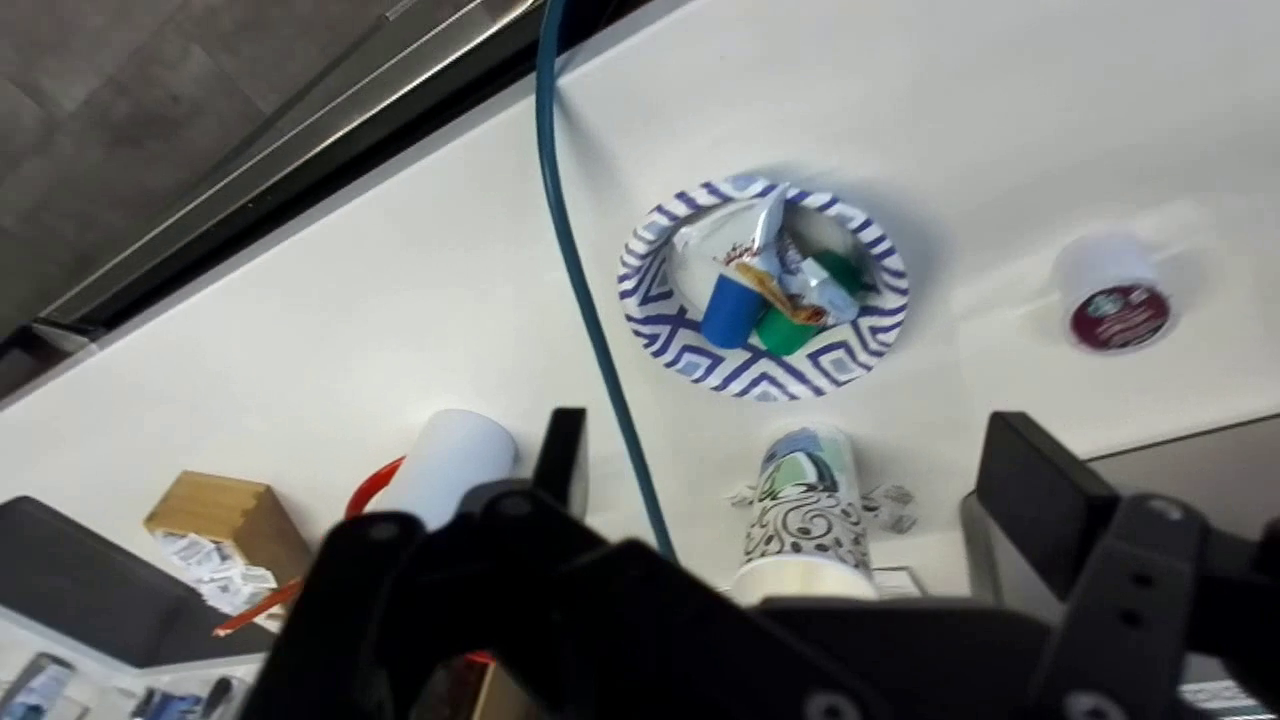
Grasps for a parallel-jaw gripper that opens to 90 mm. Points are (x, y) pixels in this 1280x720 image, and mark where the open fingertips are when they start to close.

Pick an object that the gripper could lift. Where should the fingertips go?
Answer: [[565, 331], [655, 323]]

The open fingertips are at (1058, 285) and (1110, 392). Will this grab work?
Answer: No

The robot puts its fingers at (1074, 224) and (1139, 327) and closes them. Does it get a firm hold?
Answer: Yes

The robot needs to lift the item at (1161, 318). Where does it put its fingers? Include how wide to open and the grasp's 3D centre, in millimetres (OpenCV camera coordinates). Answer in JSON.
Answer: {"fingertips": [[1029, 303], [1182, 253]], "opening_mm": 67, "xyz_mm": [223, -41, 359]}

